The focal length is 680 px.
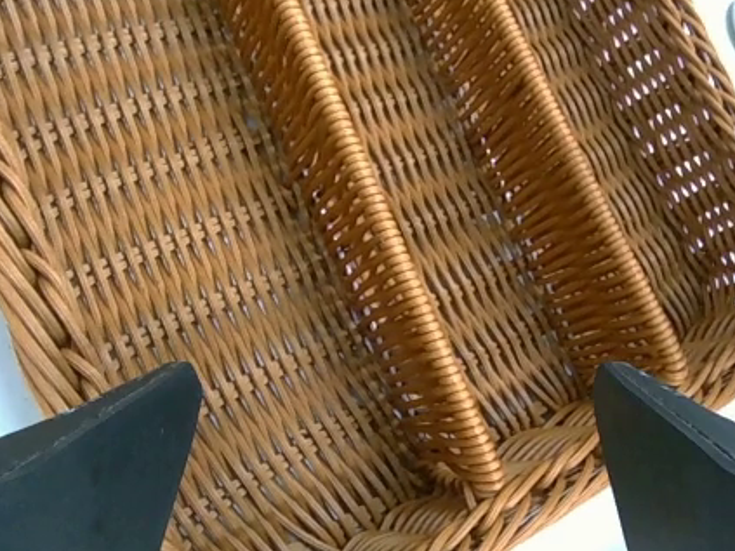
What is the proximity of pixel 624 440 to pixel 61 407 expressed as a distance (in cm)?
12.8

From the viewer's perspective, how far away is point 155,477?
0.129 metres

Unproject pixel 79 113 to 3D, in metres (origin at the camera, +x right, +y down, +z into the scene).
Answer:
(-0.097, -0.055, 0.238)

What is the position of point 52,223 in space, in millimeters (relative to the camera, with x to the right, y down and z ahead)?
(-100, -16, 223)

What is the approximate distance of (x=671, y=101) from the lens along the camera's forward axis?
0.307 meters

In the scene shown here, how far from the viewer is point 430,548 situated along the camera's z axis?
0.628 feet

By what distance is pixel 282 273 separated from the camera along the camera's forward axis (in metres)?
0.249

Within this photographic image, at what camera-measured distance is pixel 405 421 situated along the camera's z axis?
239mm

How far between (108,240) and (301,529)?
11.5 cm

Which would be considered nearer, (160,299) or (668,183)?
(160,299)

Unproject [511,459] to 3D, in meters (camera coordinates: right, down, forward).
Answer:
(0.052, 0.067, 0.239)

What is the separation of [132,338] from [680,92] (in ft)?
0.832

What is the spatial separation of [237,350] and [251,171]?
67mm

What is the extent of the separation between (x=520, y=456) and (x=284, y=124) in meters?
0.147

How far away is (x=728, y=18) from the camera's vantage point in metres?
0.411

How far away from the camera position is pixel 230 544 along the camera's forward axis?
214 millimetres

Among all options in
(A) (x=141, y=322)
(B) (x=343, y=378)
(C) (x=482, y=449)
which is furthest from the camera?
(B) (x=343, y=378)

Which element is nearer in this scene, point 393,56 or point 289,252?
point 289,252

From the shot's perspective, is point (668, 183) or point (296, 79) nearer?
point (296, 79)

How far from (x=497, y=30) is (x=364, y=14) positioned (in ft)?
0.211

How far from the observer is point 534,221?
27.7 cm

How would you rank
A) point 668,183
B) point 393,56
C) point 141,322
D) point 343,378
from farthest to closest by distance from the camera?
point 668,183 > point 393,56 > point 343,378 > point 141,322

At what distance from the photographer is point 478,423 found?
20.4 cm
